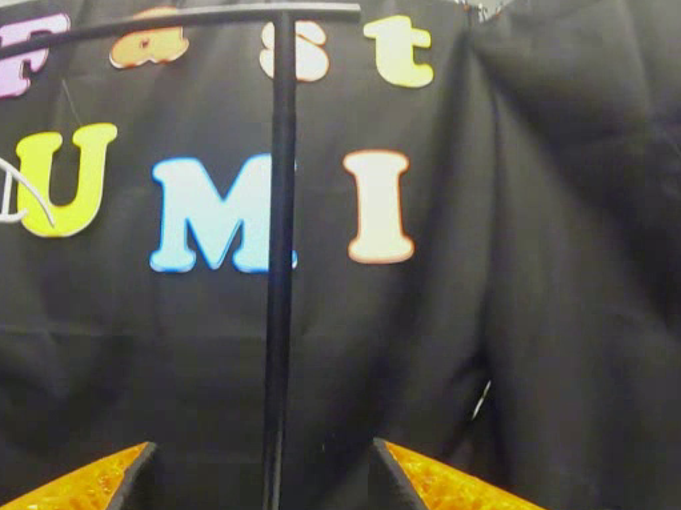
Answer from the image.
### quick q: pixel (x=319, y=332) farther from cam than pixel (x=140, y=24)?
yep

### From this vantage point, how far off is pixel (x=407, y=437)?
approximately 1.109 m

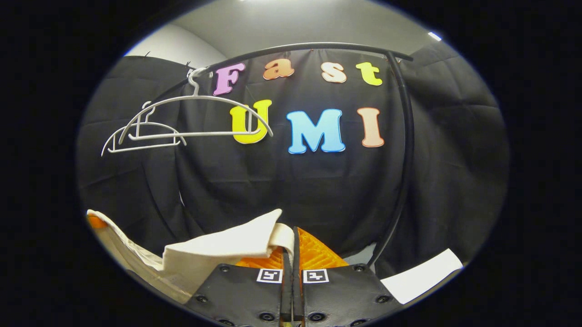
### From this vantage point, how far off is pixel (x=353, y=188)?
approximately 0.901 m

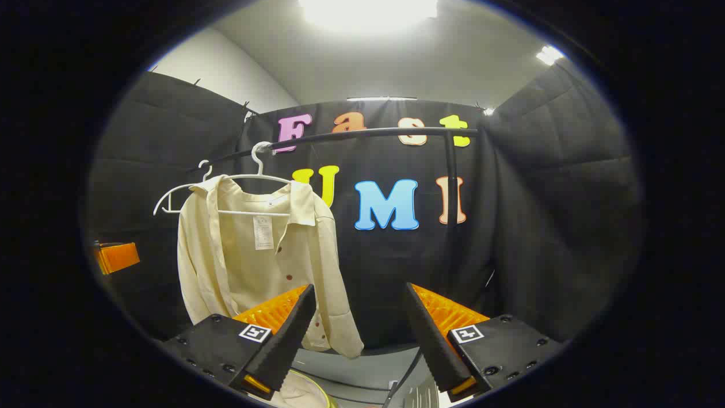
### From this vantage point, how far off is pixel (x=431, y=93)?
approximately 1.940 m

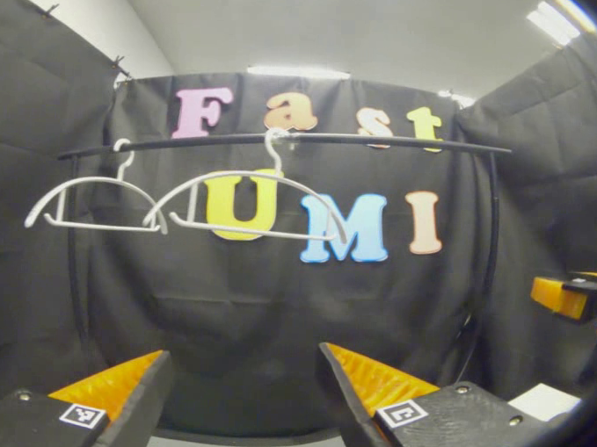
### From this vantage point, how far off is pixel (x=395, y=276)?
approximately 1.121 m

